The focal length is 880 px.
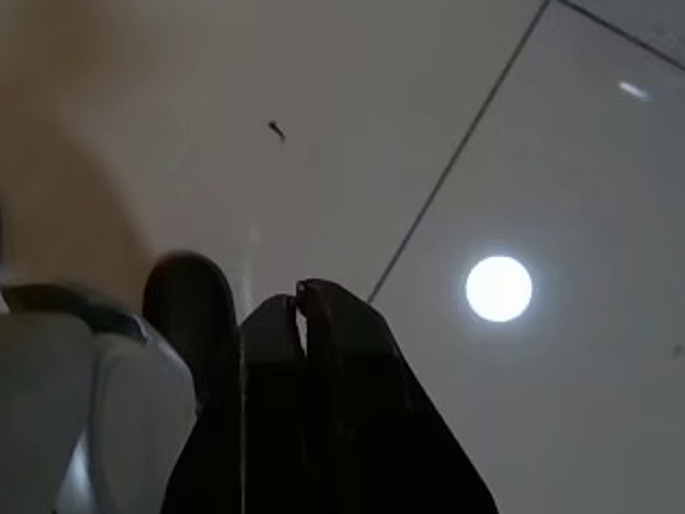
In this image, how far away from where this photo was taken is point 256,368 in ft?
0.28

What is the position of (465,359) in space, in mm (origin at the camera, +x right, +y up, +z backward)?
(84, -70, -637)

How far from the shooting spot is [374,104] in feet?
2.00

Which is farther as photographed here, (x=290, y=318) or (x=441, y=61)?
(x=441, y=61)

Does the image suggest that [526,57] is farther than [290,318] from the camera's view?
Yes

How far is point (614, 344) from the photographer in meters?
0.64

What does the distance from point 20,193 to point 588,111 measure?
0.41 meters

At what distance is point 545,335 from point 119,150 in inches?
12.85

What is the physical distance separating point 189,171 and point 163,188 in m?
0.02

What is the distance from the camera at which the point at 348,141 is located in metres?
0.61

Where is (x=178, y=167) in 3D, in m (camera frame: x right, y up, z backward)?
(-0.117, 0.064, -0.610)

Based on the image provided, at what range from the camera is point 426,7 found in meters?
0.60

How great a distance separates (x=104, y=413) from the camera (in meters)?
0.30

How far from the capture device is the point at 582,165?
24.40 inches

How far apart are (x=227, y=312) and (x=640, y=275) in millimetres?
285

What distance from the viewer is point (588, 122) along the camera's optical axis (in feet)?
2.02

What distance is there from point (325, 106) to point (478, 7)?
0.411 feet

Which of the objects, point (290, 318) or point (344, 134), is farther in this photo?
point (344, 134)

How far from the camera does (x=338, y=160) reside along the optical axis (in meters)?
0.61

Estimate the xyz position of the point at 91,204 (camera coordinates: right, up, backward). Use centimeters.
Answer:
(-18.1, 3.8, -61.2)

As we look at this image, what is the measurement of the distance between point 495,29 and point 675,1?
0.394 feet
